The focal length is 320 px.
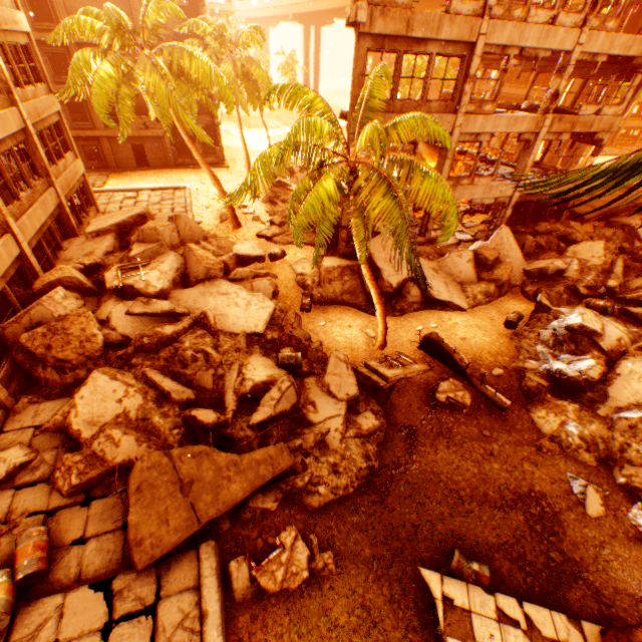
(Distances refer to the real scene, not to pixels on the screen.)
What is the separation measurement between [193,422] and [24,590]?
433 cm

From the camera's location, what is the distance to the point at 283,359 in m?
10.9

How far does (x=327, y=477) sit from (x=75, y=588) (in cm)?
578

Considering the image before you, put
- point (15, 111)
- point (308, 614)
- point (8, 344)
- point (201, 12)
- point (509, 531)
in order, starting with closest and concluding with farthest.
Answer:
point (308, 614)
point (509, 531)
point (8, 344)
point (15, 111)
point (201, 12)

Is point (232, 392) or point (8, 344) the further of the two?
point (8, 344)

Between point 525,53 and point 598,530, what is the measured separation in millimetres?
17056

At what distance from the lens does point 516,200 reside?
17531 mm

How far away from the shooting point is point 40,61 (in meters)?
15.4

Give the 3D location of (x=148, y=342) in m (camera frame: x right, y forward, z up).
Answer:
(-5.48, 10.22, -0.69)

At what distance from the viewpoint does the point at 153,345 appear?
10336 millimetres

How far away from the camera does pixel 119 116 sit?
1596 centimetres

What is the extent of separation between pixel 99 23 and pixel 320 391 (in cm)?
1912

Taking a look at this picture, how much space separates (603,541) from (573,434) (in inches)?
113

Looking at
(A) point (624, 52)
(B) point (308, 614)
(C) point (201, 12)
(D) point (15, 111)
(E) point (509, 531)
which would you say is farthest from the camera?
(C) point (201, 12)

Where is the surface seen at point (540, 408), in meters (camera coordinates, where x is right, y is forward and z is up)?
(7.45, 10.91, -2.98)

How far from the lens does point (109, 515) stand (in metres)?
7.55

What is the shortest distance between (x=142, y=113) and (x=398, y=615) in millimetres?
47028

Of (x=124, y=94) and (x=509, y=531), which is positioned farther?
(x=124, y=94)

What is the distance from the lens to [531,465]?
9500 mm

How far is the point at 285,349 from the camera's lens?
1192 cm

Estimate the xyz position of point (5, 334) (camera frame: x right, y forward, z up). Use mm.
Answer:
(-9713, 9883, -417)

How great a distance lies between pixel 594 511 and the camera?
8508 mm

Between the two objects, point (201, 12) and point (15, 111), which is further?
point (201, 12)
